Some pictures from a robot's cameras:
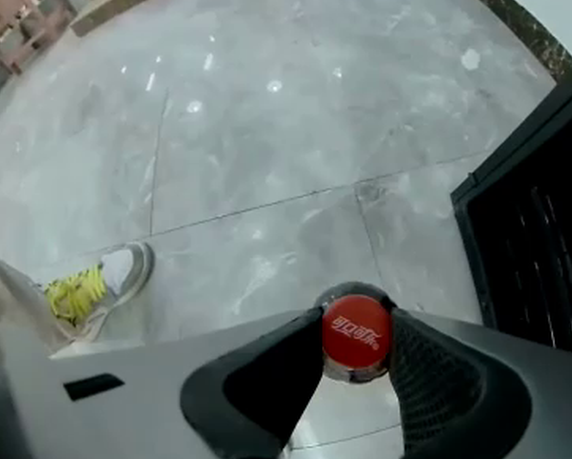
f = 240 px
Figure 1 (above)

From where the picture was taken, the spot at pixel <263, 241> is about 415 mm away.
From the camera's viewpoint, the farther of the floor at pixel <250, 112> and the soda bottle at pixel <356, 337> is the floor.
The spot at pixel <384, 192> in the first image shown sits 379 mm from the camera.
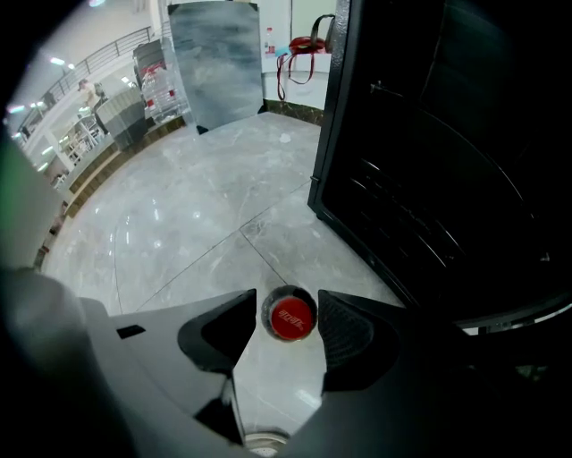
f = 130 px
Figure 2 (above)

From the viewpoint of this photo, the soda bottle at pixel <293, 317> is 97 mm away.
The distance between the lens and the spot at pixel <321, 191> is 242 mm.
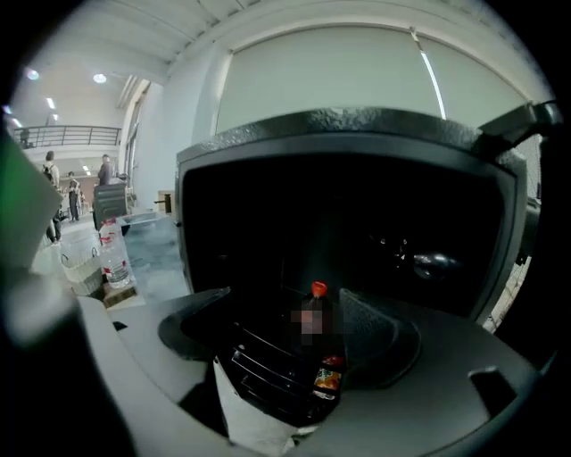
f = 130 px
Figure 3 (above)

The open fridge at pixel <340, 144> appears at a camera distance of 78 mm.
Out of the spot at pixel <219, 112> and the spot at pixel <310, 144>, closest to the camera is the spot at pixel <310, 144>.
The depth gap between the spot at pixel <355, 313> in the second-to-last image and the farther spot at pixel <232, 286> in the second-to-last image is 171 mm.
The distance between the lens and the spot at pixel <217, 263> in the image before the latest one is 260 mm.
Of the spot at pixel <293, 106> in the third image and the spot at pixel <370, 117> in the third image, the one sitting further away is the spot at pixel <293, 106> in the third image.
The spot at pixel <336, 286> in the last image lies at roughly 392 mm from the camera.
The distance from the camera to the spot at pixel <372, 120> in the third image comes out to 64 mm.
